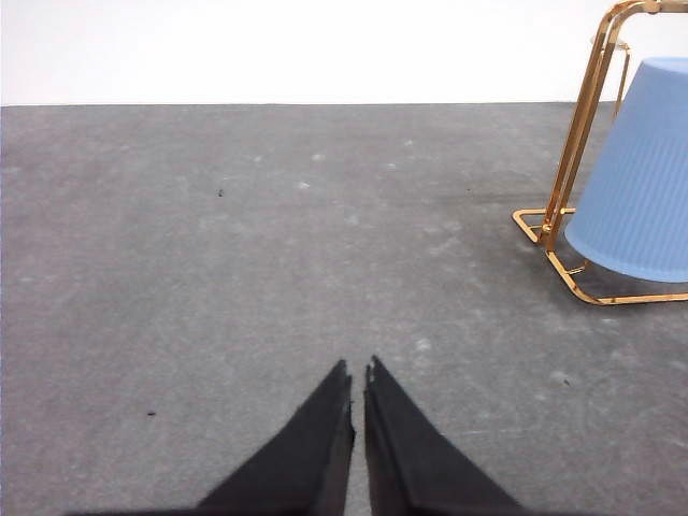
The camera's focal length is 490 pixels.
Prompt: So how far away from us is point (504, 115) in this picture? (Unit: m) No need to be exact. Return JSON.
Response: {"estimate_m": 0.69}

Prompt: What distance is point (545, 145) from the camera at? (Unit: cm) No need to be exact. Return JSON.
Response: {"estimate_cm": 59}

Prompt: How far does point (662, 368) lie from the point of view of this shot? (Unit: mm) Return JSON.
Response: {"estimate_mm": 285}

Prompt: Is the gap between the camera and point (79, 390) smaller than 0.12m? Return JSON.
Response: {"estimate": false}

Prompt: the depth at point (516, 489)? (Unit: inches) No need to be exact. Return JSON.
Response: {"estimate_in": 9}

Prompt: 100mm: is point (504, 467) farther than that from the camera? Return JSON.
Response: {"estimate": true}

